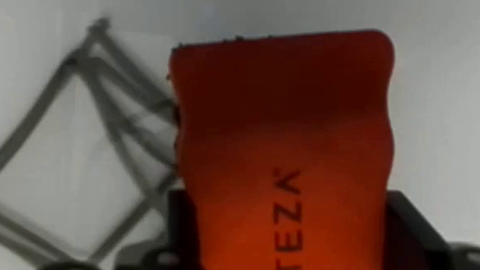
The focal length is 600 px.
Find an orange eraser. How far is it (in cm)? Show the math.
Pixel: (281, 115)
Edge pixels: (188, 196), (384, 196)
Size in the image = 384 - 188 = 196 px
Physical size ≈ 5.1 cm
Distance = focal length · physical size / size in the image = 600 · 5.1 / 196 = 15.6 cm
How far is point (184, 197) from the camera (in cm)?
15.5
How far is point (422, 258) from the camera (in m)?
0.133
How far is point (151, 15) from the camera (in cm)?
21.3
